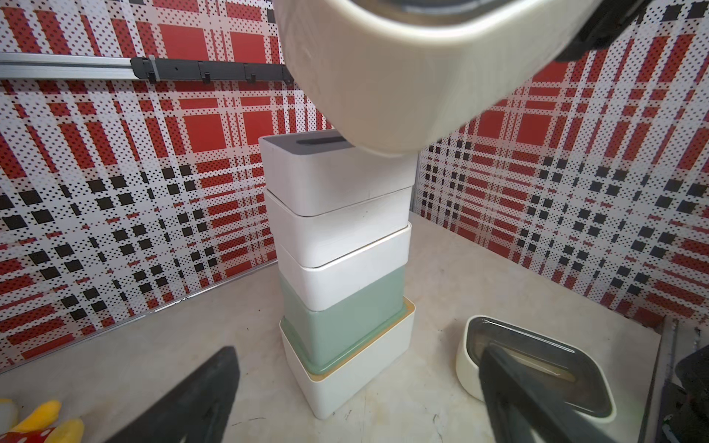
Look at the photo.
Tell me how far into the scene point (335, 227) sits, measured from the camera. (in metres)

It's about 0.275 m away.

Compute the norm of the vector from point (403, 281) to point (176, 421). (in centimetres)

About 35.7 cm, straight-line.

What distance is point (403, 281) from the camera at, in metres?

0.398 m.

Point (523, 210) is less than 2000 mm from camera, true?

Yes

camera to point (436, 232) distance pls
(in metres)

Looks like 0.851 m.

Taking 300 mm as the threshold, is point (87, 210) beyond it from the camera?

Yes

